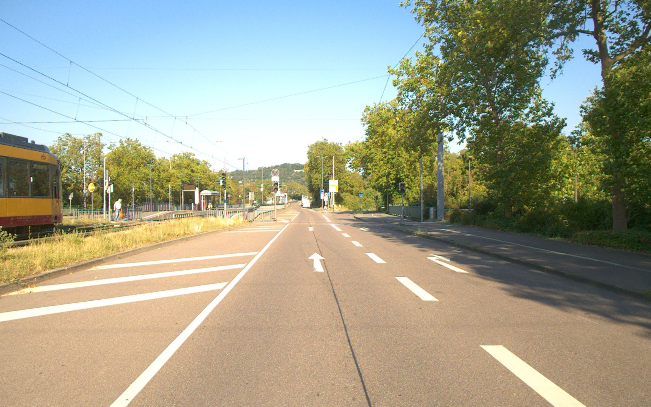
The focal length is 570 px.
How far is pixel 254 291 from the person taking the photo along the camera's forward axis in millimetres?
9741

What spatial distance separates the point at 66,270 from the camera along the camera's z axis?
11554 millimetres

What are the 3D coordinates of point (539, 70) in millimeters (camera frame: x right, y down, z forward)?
(9925, -5876, 26403)

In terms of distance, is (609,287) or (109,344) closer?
(109,344)

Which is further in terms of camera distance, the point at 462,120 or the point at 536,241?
the point at 462,120

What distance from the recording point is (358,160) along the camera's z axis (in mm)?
77815

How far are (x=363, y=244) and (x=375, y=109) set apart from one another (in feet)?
179

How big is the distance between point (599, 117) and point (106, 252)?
1682 centimetres

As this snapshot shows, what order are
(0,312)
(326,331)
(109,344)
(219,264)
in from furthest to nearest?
(219,264)
(0,312)
(326,331)
(109,344)

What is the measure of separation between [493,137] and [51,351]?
26826mm

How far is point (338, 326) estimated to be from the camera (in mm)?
7129

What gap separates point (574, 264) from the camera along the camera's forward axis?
520 inches

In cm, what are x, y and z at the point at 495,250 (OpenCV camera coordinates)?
(516, 136, 1738)

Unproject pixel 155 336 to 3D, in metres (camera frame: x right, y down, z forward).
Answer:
(-1.92, 1.44, 6.50)

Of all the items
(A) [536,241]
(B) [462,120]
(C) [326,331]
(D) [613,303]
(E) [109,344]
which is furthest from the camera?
(B) [462,120]

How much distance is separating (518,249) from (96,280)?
39.5 feet

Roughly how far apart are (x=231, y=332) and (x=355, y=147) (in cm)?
6785

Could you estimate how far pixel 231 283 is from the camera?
422 inches

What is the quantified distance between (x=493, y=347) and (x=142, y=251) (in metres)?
12.5

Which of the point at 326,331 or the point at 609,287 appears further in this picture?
the point at 609,287

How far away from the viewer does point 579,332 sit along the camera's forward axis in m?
6.92

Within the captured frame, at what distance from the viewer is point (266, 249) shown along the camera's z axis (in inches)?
720

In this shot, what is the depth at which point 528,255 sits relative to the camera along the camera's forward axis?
1556 cm
